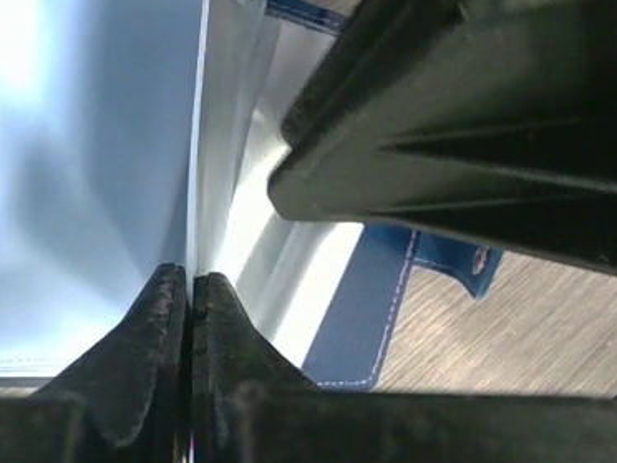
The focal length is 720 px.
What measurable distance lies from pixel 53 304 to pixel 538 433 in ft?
0.445

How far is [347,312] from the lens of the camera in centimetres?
21.3

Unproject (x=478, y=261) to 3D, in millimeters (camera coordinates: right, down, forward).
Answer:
(49, 8, 222)

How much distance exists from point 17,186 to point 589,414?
129 millimetres

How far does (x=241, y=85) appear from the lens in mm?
170

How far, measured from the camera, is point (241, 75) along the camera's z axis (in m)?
0.170

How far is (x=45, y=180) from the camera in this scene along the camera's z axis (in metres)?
0.145

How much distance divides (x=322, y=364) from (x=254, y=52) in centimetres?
9.3

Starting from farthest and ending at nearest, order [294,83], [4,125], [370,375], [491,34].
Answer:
[370,375], [294,83], [4,125], [491,34]

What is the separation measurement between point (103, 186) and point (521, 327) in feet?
0.603

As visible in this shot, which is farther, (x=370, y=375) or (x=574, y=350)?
(x=574, y=350)

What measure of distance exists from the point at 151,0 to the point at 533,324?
0.655 feet

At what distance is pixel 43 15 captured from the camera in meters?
0.135

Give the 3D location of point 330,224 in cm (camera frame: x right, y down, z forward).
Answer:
(0.5, -0.2, 19.7)

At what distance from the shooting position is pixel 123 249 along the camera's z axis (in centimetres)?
16.1

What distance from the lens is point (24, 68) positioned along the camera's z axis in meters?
0.135

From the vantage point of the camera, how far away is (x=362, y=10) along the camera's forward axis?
5.56 inches

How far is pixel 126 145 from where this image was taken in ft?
0.507

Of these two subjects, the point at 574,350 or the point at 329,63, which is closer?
the point at 329,63

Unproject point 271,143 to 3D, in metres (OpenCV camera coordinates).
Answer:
(-0.010, -0.022, 0.181)

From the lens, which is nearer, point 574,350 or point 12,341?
point 12,341

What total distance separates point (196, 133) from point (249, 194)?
0.025m

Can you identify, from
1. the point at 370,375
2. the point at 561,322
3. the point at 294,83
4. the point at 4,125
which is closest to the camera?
the point at 4,125
